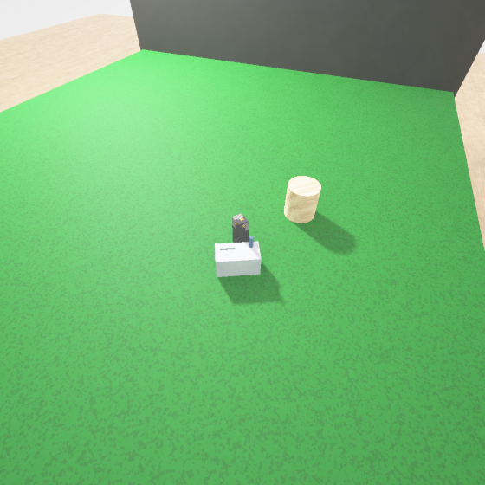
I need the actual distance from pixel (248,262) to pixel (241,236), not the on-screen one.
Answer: about 48 millimeters
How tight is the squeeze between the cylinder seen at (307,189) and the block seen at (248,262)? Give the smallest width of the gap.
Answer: about 103 millimeters
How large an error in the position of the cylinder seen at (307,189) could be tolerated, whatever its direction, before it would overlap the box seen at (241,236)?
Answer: about 98 millimeters
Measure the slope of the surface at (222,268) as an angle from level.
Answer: about 90 deg
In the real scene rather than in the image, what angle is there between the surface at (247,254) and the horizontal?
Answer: about 0 deg
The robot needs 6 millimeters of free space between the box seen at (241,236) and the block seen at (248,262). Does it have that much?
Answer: yep
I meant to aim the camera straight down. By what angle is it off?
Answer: about 42 deg
